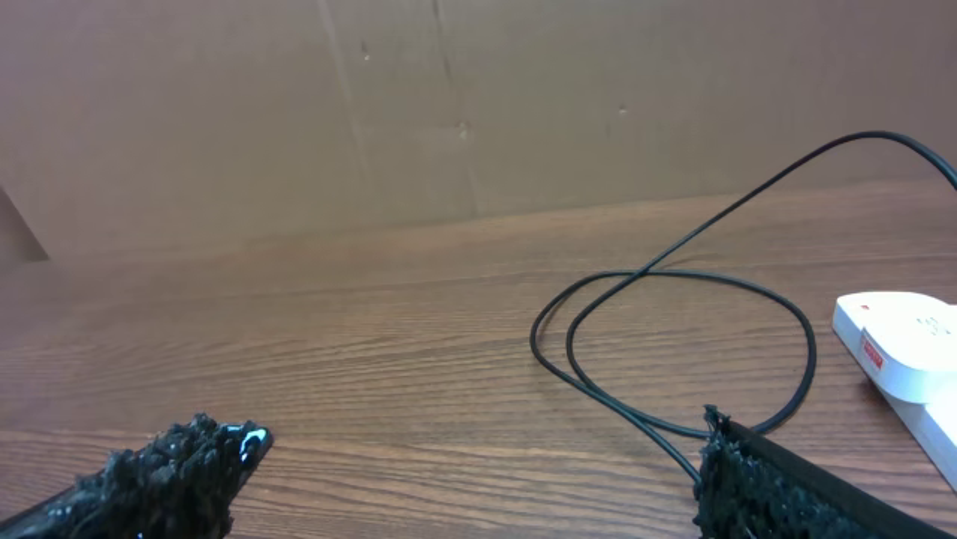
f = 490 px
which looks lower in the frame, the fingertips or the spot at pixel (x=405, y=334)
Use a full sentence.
In the frame, the fingertips appear lower than the spot at pixel (x=405, y=334).
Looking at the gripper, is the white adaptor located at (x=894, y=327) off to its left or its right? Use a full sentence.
From the hand's current position, the white adaptor located at (x=894, y=327) is to the right.
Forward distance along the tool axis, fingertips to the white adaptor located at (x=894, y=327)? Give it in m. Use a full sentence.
Moving straight along its axis, the tool tip reaches the level of the white adaptor located at (x=894, y=327) after 0.16 m.
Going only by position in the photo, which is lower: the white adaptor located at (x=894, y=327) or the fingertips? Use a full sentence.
The fingertips are lower in the photo.
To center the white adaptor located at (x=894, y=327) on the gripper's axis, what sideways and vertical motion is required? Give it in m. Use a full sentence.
Move the gripper 0.23 m to the right and 0.07 m down.
